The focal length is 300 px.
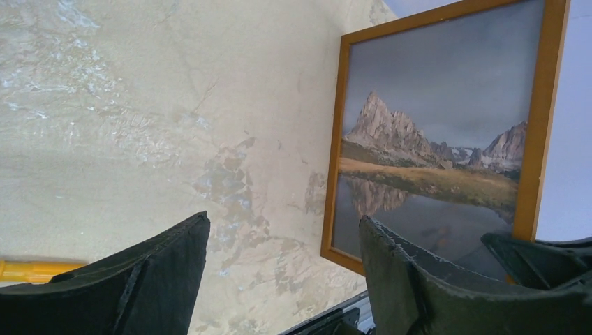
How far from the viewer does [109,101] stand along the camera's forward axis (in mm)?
295

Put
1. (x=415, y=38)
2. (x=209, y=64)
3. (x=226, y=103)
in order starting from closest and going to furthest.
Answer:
(x=209, y=64)
(x=226, y=103)
(x=415, y=38)

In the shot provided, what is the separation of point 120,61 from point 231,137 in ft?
0.510

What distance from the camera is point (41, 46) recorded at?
253 mm

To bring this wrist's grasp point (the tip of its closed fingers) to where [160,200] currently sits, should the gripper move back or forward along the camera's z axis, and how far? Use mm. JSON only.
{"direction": "forward", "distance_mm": 197}

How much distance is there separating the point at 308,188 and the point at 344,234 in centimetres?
10.8

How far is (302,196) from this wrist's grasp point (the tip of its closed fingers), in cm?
38.4

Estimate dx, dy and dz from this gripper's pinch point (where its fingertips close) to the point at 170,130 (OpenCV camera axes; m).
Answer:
(-0.142, -0.070, 0.197)

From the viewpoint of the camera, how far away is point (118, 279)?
0.233ft

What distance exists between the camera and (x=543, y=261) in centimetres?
32.9

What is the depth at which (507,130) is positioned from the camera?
1.219 ft

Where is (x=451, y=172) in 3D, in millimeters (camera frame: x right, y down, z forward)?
(211, 4, 418)

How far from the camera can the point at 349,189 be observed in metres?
0.548

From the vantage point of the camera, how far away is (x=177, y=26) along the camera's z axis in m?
0.337

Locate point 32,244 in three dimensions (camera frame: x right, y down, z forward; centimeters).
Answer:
(-23.7, 6.6, 26.2)

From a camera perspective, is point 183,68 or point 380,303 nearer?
point 380,303

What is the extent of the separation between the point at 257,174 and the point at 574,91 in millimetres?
737

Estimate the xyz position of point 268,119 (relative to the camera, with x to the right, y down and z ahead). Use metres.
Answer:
(-0.049, -0.077, 0.458)

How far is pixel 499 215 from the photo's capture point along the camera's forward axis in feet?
1.220

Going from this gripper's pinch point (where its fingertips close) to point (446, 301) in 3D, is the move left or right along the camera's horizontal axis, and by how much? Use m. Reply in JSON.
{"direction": "right", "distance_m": 0.038}

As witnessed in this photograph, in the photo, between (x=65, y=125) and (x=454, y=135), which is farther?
(x=454, y=135)

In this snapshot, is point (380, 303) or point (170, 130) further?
point (170, 130)

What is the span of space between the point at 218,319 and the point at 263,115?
303 millimetres

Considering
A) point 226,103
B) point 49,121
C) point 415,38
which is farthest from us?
point 415,38

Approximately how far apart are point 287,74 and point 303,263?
34.0 cm

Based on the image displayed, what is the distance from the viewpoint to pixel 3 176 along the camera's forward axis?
24.4cm

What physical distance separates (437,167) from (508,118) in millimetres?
106
